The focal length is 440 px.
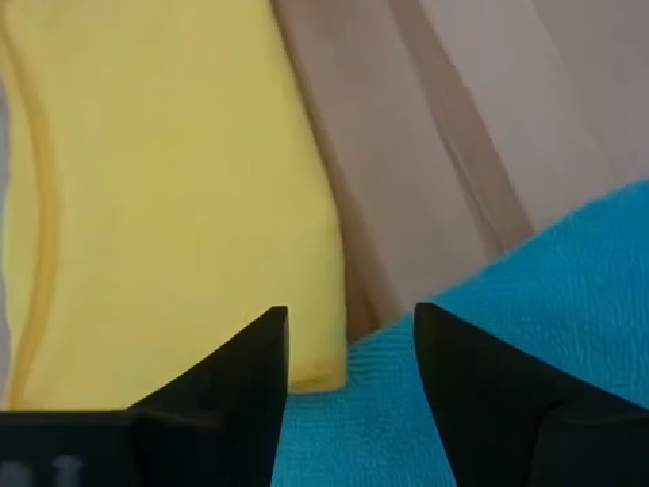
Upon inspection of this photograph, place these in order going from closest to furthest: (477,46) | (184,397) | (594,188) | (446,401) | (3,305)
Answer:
(184,397), (446,401), (594,188), (477,46), (3,305)

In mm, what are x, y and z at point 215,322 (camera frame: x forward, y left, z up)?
(182, 46, -33)

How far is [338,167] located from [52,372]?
187mm

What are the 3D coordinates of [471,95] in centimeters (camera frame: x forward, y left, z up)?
(15.3, -5.0, 5.1)

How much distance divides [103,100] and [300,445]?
21.3 cm

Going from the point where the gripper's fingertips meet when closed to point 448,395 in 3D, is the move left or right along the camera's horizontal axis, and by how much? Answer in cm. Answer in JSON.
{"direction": "right", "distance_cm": 1.8}

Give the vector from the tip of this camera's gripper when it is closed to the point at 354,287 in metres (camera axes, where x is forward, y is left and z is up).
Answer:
(0.051, -0.005, 0.004)

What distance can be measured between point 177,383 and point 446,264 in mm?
104

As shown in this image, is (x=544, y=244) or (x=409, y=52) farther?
(x=409, y=52)

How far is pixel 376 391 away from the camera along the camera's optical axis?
13.8 cm

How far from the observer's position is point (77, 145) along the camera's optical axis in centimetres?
24.6

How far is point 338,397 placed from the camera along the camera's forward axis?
14.4 centimetres

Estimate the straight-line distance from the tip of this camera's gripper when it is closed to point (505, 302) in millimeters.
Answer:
45

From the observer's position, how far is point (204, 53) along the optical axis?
0.211m

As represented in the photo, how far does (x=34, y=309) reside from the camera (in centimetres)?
23.7

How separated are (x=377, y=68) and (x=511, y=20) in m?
0.048

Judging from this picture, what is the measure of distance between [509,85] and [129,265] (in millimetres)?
181

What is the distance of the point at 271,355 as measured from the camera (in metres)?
0.080

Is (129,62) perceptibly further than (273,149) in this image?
Yes

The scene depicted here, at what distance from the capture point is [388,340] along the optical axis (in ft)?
0.465

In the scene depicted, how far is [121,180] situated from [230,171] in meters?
0.072

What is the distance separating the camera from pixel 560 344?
112 mm

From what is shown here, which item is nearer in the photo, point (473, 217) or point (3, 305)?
point (473, 217)

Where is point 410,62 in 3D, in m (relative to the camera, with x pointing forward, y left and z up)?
(0.165, -0.032, 0.067)

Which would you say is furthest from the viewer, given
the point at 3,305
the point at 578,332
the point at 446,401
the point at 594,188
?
the point at 3,305

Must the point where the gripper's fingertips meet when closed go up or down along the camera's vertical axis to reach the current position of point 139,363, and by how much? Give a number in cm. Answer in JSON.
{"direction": "down", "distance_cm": 3.5}

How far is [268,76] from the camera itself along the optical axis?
19.1cm
